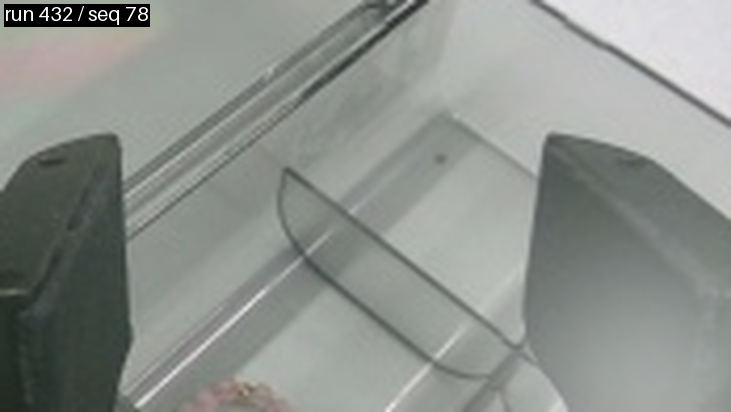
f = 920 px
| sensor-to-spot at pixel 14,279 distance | 7.6 centimetres. |
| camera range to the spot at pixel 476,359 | 18.5 centimetres. |
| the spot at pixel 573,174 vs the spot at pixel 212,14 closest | The spot at pixel 573,174. |
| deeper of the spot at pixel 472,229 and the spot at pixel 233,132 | The spot at pixel 472,229. |
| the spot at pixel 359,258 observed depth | 19.2 centimetres. |
